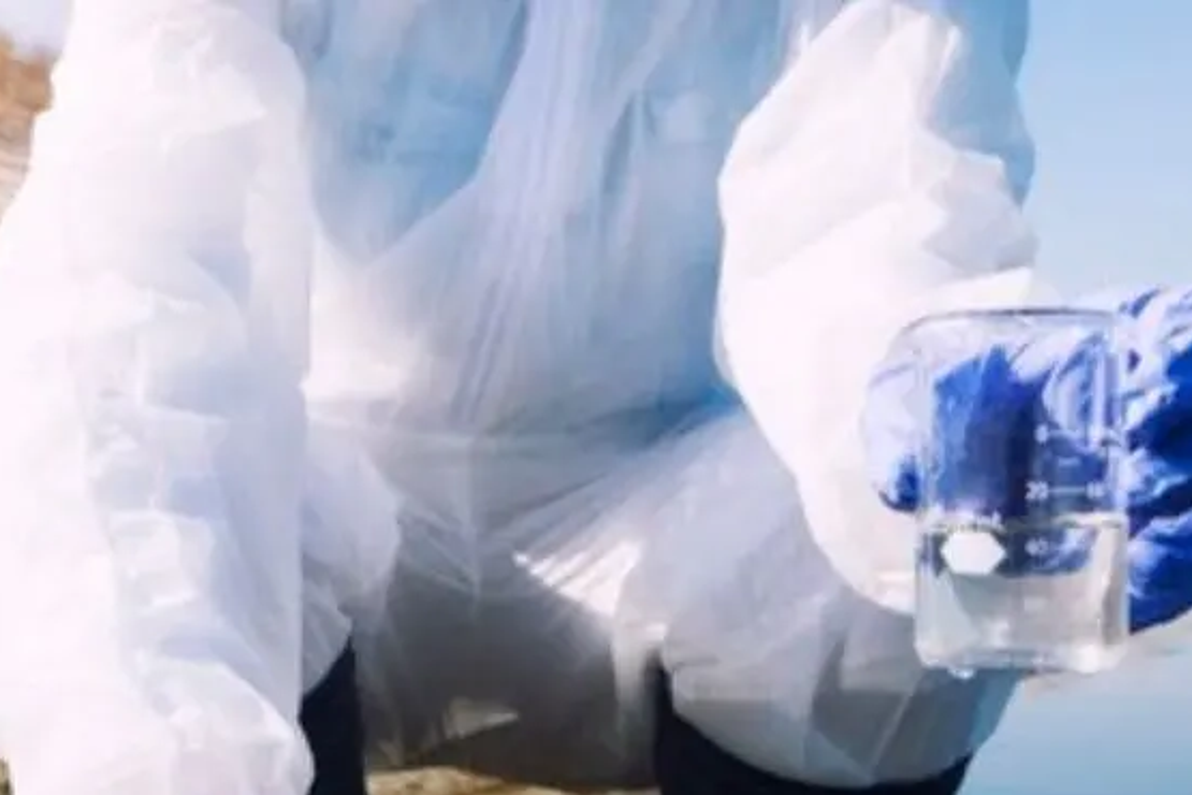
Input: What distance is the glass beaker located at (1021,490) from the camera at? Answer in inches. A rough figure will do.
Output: 35
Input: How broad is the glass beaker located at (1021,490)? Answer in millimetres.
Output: 58
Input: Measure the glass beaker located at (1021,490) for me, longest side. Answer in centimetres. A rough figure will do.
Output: 10
